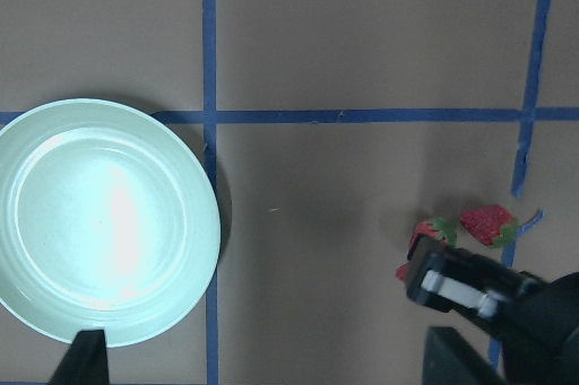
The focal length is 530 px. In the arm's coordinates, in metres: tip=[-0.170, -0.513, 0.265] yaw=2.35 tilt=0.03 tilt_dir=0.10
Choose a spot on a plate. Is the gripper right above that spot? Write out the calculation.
Plate: at (93, 218)
Where the gripper would land: (255, 186)
Gap right in the image ≈ -0.129 m
Gap up in the image ≈ -0.024 m
Image right, in the arm's axes = (cos(yaw), sin(yaw)) = (cos(2.35), sin(2.35)) = (-0.703, 0.711)
Image up, in the arm's axes = (-sin(yaw), cos(yaw)) = (-0.711, -0.703)
Move = gap right * image right + gap up * image up = -0.129 * (-0.703, 0.711) + (-0.024) * (-0.711, -0.703) = (0.108, -0.075) m
Target = tip + move = (-0.170, -0.513) + (0.108, -0.075) = (-0.062, -0.588) m
Length of the move = sqrt(0.108^2 + (-0.075)^2) = 0.131 m
Lined up (within 0.02 m)? 0.131 >= 0.02, so no
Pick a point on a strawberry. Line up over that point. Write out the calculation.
Strawberry: at (490, 224)
Where the gripper would land: (255, 186)
Gap right in the image ≈ 0.171 m
Gap up in the image ≈ -0.025 m
Image right, in the arm's axes = (cos(yaw), sin(yaw)) = (cos(2.35), sin(2.35)) = (-0.703, 0.711)
Image up, in the arm's axes = (-sin(yaw), cos(yaw)) = (-0.711, -0.703)
Move = gap right * image right + gap up * image up = 0.171 * (-0.703, 0.711) + (-0.025) * (-0.711, -0.703) = (-0.102, 0.139) m
Target = tip + move = (-0.170, -0.513) + (-0.102, 0.139) = (-0.272, -0.374) m
Length of the move = sqrt((-0.102)^2 + 0.139^2) = 0.172 m
Already lined up (within 0.02 m)? 0.172 >= 0.02, so no
